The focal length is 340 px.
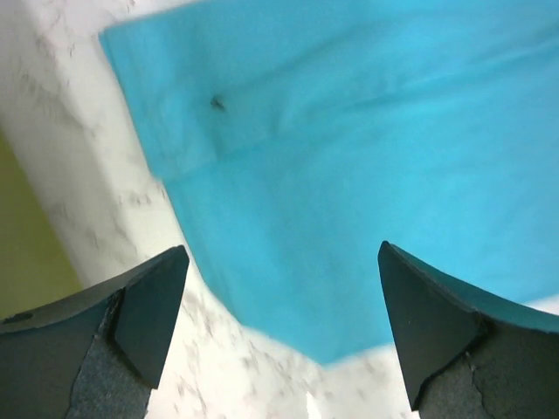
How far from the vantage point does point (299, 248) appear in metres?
0.294

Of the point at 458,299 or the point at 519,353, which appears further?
the point at 458,299

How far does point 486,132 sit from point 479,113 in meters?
0.017

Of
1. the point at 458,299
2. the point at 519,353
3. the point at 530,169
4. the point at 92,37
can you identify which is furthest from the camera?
the point at 530,169

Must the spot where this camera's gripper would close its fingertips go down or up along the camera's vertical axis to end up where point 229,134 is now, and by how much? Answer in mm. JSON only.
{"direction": "up", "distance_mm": 78}

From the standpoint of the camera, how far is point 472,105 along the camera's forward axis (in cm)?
27.5

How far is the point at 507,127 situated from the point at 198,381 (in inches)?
13.93

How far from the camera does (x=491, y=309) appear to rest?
7.9 centimetres

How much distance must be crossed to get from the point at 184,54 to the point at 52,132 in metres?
0.118

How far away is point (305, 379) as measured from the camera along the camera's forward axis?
0.327 m

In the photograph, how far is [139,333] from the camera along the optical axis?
0.332 ft

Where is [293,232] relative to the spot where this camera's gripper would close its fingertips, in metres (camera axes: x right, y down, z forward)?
(0.009, 0.000, 0.142)

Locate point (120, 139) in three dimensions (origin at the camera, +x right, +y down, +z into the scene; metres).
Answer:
(-0.128, -0.056, 0.265)

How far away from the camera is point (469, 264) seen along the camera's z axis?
30.7cm

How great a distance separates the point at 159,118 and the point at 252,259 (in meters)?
0.137

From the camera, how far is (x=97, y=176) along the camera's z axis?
0.889ft

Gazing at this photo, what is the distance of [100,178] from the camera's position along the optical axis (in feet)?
0.890

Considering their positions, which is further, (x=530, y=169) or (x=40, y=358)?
(x=530, y=169)

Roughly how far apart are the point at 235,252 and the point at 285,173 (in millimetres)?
80

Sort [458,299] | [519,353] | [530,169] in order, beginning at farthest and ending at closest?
[530,169], [458,299], [519,353]

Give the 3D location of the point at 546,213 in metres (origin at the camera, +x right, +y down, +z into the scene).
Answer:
(0.232, 0.002, 0.300)

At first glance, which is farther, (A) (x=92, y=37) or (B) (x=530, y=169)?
(B) (x=530, y=169)

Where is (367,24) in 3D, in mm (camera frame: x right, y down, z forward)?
(63, -141, 256)

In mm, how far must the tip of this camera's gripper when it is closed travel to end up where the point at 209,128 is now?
154

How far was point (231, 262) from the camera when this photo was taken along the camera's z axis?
0.293m

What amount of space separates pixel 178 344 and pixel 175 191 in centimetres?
14.1

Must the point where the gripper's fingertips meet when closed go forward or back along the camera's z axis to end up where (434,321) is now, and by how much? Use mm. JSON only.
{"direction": "back", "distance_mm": 55}
